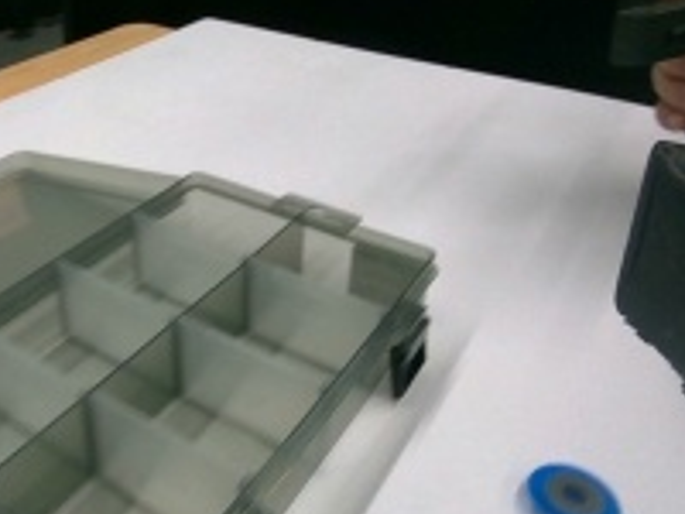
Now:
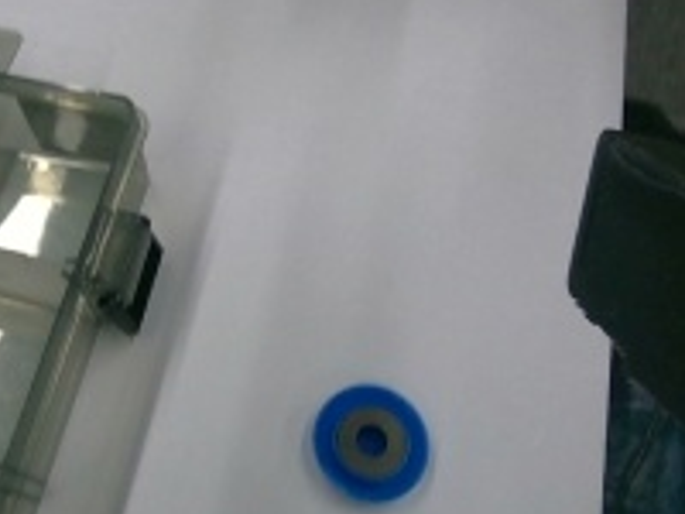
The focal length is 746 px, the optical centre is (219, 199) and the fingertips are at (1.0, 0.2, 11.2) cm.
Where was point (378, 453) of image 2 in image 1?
[580, 503]
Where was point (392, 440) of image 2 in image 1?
[591, 497]
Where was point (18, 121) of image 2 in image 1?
[345, 264]
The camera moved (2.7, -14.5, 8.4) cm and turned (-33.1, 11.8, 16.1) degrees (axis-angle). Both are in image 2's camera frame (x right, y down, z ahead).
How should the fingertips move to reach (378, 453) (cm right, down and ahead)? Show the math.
In image 1: (580, 503)
Lens distortion: small
Corrected for the turn = (580, 503) rotated by (33.1, -11.8, -16.1) degrees = (401, -27)
Shift in y = -27 − 453 = -480 px
Pixels from centre = -27 − 199 = -226 px
Depth = (focal length × move down − pixels from centre × move ahead) ÷ shift = (746 × (-14.5) − (-226) × 8.4) ÷ (-480) = (-10817 − (-1898.4)) ÷ (-480) = -8918.6 ÷ (-480) = 18.6 cm
Right of the camera = (x − centre x) × depth ÷ focal length = (378 − 219) × 18.6 ÷ 746 = 4.0 cm
Down from the camera = (y − centre y) × depth ÷ focal length = (453 − 199) × 18.6 ÷ 746 = 6.3 cm
Offset = (right, down, depth) − fingertips = (4.0, 6.3, 18.6) − (1.0, 0.2, 11.2) = (3.0, 6.1, 7.4) cm
If I closed now, would that point be between the fingertips? no
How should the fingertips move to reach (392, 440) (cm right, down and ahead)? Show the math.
In image 1: (591, 497)
Lens distortion: small
Corrected for the turn = (591, 497) rotated by (33.1, -11.8, -16.1) degrees = (410, -35)
Shift in y = -35 − 440 = -475 px
Pixels from centre = -35 − 199 = -234 px
Depth = (focal length × move down − pixels from centre × move ahead) ÷ shift = (746 × (-14.5) − (-234) × 8.4) ÷ (-475) = (-10817 − (-1965.6)) ÷ (-475) = -8851.4 ÷ (-475) = 18.6 cm
Right of the camera = (x − centre x) × depth ÷ focal length = (392 − 219) × 18.6 ÷ 746 = 4.3 cm
Down from the camera = (y − centre y) × depth ÷ focal length = (440 − 199) × 18.6 ÷ 746 = 6.0 cm
Offset = (right, down, depth) − fingertips = (4.3, 6.0, 18.6) − (1.0, 0.2, 11.2) = (3.3, 5.8, 7.4) cm
If I closed now, would that point be between the fingertips? no
